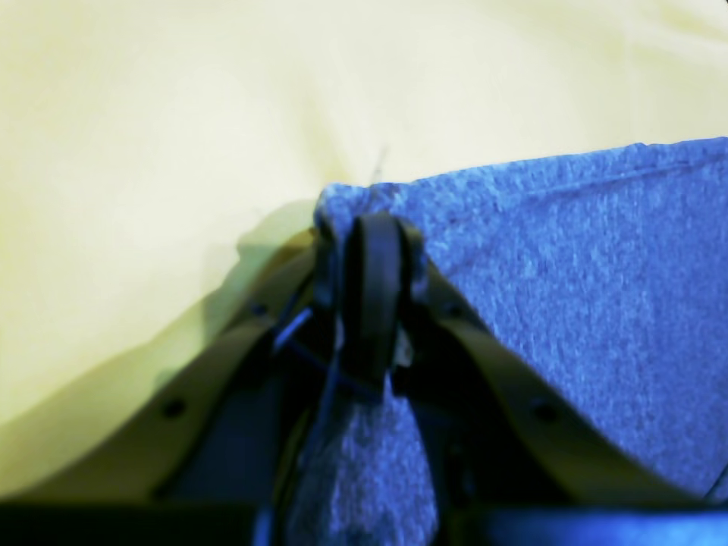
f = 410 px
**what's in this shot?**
A close-up of dark gripper fingers at a folded edge of heathered blue fabric, over a plain pale yellow surface.

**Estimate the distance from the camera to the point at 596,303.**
Roughly 0.196m

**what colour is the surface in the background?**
pale yellow

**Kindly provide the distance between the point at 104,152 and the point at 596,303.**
Roughly 0.203m

